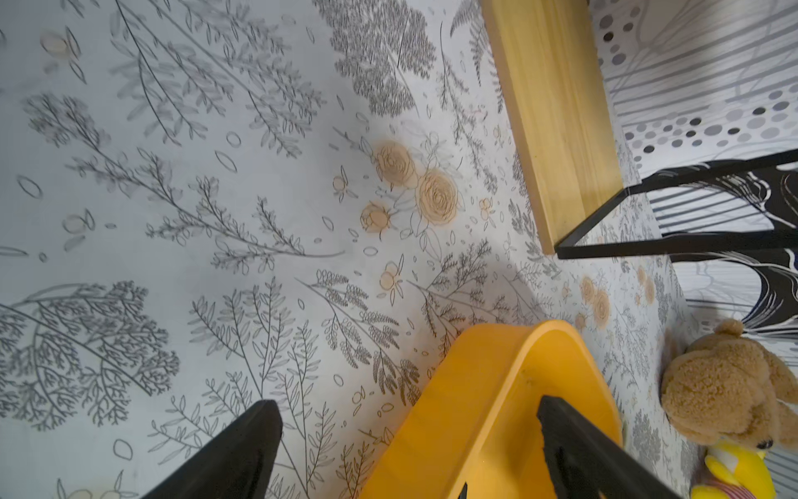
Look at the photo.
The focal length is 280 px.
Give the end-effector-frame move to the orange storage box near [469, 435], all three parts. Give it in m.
0.031 right / 0.043 down / 0.019 forward

